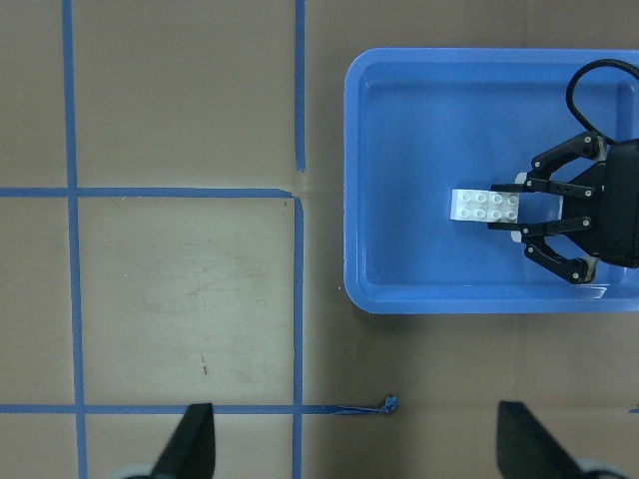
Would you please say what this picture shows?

It shows a black robotic gripper at a small white studded block inside a blue tray, seen from above on a brownish surface marked with blue tape.

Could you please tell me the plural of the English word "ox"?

It's "oxen".

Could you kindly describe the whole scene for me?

A blue tray with rounded corners sits at the upper right of a tan surface, and a black gripper with a cable reaches into it from the right at a white studded block. Blue tape lines form a grid across the left side of the surface. Dark, blurry gripper tips poke in along the bottom edge.

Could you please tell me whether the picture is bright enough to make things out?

Yes, the scene is evenly lit and easy to make out.

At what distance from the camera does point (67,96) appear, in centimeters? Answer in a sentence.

The depth is 48.4 cm.

